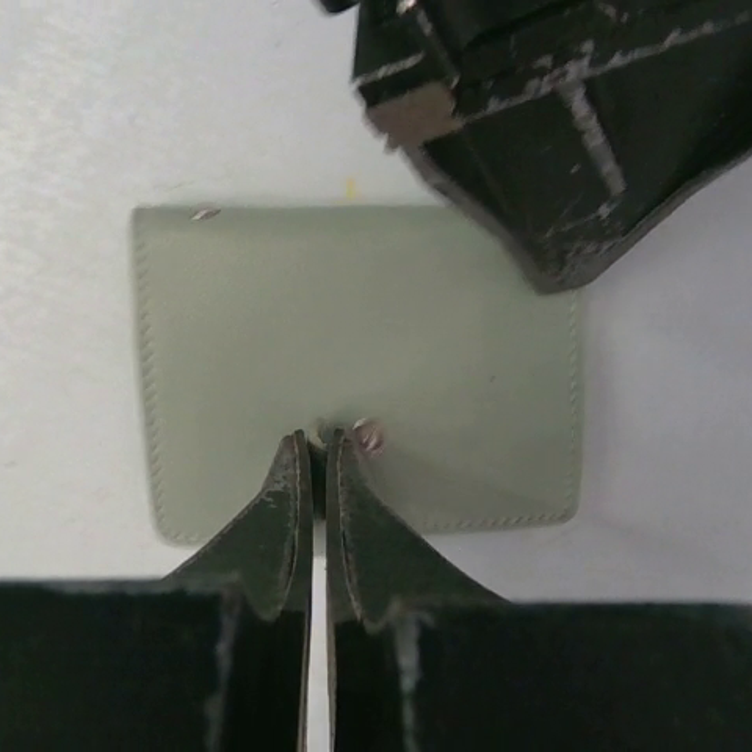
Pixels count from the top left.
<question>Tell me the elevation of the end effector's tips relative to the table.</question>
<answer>23mm</answer>
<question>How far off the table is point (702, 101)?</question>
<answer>64mm</answer>
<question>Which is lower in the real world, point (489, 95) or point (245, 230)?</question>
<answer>Point (245, 230)</answer>
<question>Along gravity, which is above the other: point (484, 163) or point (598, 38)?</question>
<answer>Point (598, 38)</answer>
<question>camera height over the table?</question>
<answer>166mm</answer>
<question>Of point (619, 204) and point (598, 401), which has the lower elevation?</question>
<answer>Point (598, 401)</answer>
